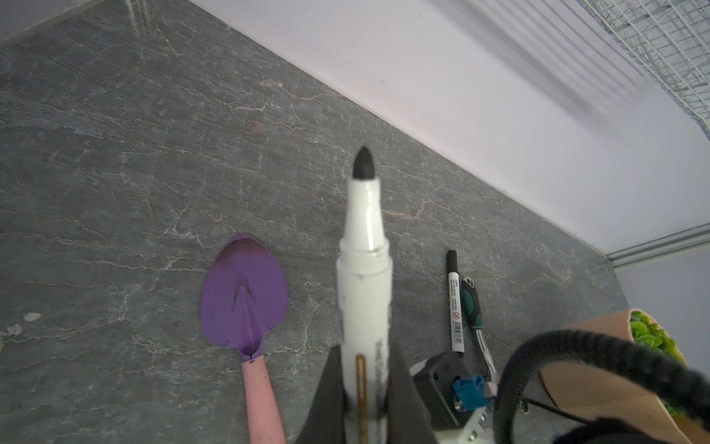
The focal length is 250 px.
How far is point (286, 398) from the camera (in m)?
0.216
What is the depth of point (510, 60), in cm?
39.5
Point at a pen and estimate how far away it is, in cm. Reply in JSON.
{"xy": [358, 346], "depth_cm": 5.9}
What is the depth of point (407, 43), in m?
0.401
